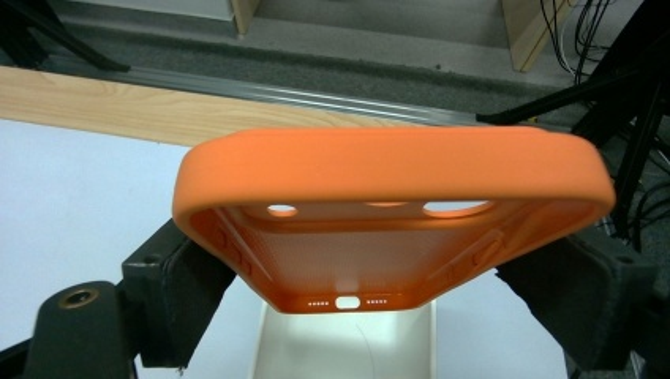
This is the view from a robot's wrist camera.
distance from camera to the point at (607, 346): 6.6 cm.
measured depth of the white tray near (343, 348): 26.3 cm.
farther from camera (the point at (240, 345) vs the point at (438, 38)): The point at (438, 38).
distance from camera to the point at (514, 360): 26.3 cm.
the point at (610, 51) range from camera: 98.5 cm.
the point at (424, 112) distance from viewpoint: 125.0 cm.
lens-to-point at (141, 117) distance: 40.8 cm.
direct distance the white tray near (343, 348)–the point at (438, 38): 144.9 cm.
